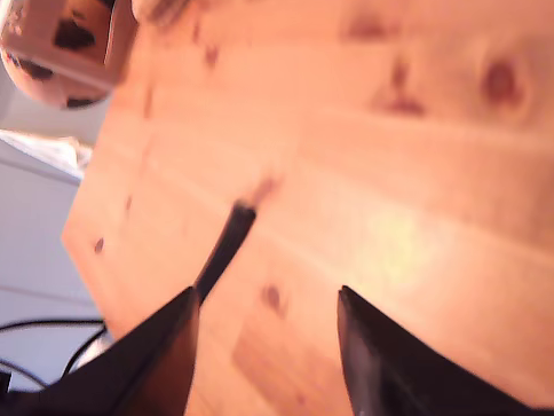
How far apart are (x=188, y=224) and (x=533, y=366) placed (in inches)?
12.97

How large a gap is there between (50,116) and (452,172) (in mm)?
1867

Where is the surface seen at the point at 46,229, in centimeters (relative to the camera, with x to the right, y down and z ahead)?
(-87.6, 8.3, 194.8)

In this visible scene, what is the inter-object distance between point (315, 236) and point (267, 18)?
0.238 m

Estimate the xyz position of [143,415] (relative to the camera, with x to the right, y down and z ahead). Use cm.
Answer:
(-2.3, 3.5, 8.9)

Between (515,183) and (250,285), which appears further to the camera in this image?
(250,285)

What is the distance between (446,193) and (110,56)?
689mm

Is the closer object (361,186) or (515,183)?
(515,183)

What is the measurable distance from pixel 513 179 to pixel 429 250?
0.051 metres

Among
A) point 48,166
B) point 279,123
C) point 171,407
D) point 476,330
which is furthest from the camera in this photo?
point 48,166

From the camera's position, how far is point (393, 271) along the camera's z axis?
0.273 m

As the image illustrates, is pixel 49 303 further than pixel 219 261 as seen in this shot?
Yes

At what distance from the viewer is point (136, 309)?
0.515m

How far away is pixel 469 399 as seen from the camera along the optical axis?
0.267 feet

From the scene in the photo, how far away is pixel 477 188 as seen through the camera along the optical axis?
24.8 cm

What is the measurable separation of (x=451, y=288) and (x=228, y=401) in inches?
7.21

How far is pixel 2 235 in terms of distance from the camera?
1.886 m

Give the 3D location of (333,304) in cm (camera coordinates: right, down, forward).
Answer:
(3.3, 5.5, 30.1)

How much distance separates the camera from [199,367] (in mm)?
393

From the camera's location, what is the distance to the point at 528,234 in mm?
223

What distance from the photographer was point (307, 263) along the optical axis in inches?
12.93

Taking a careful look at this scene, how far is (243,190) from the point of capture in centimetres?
41.7

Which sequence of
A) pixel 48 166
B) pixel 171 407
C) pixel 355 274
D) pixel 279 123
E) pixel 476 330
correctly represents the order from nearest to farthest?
pixel 171 407
pixel 476 330
pixel 355 274
pixel 279 123
pixel 48 166
